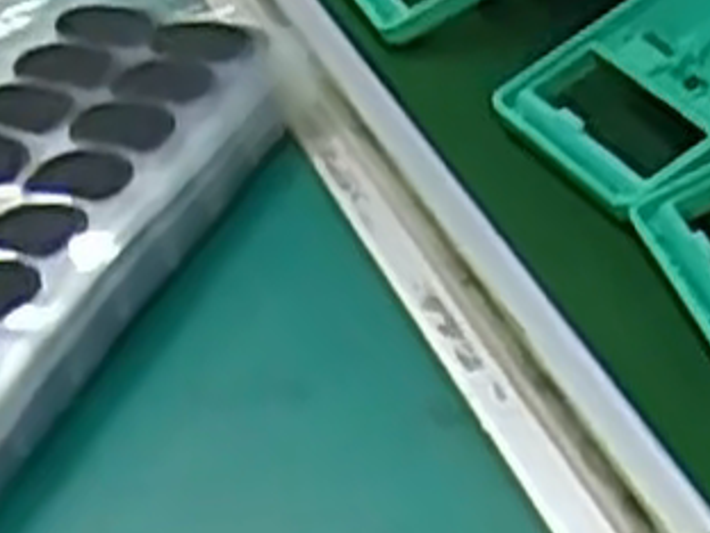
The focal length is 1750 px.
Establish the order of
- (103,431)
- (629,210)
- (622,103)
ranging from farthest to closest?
(622,103) > (629,210) > (103,431)

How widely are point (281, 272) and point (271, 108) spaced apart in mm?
103

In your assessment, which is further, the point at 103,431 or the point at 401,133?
the point at 401,133

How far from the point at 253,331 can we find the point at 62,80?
5.04 inches

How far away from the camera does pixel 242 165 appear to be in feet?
1.802

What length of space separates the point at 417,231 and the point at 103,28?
139 mm

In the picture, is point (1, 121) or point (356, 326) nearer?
point (356, 326)

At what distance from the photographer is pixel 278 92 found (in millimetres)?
600

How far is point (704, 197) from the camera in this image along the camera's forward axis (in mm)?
511

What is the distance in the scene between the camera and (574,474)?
428 millimetres

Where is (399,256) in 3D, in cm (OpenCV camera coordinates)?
(1.3, -0.3, 52.3)

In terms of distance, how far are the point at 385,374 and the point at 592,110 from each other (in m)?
0.147

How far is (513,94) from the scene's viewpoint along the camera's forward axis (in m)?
0.566

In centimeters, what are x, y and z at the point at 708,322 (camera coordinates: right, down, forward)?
(9.7, 1.5, 47.5)

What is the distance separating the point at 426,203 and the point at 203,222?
0.238ft

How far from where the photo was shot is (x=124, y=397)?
471 millimetres

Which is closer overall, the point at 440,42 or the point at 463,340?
the point at 463,340

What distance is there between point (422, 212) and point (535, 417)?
10.7cm

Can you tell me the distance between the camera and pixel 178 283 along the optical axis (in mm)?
499

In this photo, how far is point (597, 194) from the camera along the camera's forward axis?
52.4 centimetres

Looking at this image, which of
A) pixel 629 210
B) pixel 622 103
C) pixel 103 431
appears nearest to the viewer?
pixel 103 431

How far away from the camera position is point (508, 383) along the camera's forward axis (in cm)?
46.0

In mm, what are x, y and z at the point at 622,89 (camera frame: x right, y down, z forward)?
(88, -58, 572)
